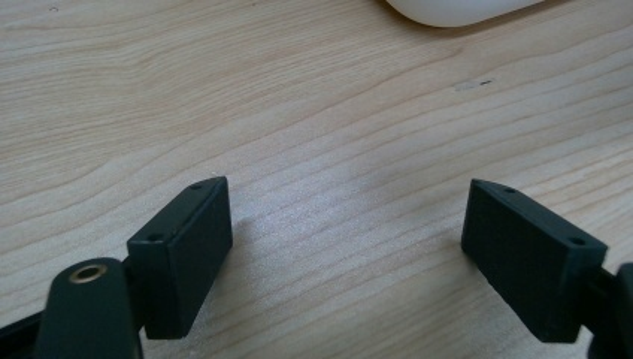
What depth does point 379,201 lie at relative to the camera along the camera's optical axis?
0.112 meters

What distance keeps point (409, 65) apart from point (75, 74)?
145 mm

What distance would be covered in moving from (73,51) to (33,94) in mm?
27

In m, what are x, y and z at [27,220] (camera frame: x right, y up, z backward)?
(-0.096, -0.014, -0.107)

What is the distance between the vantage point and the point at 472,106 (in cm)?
13.2

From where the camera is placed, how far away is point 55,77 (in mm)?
137

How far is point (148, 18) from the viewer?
0.156m

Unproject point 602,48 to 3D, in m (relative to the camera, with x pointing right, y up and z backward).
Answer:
(0.132, 0.060, -0.149)

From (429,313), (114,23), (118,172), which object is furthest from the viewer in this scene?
(114,23)

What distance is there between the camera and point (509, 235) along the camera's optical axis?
73 millimetres

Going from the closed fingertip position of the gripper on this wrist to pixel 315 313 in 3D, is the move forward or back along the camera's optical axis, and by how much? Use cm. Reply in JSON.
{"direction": "back", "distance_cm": 1.8}

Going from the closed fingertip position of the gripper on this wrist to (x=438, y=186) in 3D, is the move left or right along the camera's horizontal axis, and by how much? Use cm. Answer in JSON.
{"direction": "right", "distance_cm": 3.3}

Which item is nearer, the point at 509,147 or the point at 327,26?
the point at 509,147

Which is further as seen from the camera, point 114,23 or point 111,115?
point 114,23

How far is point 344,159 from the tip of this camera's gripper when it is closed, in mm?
16

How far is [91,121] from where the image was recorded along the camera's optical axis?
4.98 inches

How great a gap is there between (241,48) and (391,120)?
0.249 ft

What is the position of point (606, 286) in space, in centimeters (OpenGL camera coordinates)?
(5.2, -1.9, -5.7)

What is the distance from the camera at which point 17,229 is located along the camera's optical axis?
0.105 m

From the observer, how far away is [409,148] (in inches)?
4.81

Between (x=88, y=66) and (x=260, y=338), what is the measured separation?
135mm

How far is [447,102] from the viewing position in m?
0.133

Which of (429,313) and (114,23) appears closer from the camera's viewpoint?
(429,313)

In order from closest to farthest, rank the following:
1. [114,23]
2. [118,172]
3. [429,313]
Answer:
[429,313], [118,172], [114,23]

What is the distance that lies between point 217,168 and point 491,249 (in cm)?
9.1

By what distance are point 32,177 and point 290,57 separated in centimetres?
10.9

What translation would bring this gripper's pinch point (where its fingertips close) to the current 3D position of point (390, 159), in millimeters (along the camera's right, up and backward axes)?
(18, 15, -7)
